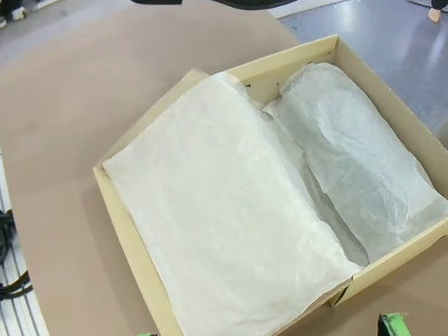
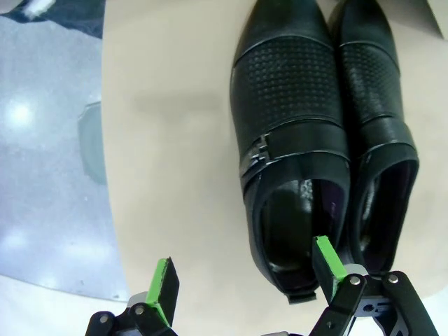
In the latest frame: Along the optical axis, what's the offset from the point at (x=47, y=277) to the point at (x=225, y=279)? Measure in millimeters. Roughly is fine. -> -1024
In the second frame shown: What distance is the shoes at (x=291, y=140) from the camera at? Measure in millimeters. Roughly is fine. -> 160
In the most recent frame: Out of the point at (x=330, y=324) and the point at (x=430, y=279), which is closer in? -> point at (x=330, y=324)
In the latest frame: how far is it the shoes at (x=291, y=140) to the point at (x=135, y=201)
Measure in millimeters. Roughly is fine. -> 174
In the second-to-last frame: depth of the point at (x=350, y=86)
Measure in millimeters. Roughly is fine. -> 564
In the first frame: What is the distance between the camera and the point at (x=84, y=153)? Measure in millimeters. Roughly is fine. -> 672
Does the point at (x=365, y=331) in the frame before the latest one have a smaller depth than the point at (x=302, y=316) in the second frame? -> No
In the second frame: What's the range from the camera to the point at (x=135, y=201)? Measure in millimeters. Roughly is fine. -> 253
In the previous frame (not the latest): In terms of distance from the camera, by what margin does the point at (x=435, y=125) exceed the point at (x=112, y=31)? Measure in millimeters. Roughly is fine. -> 705
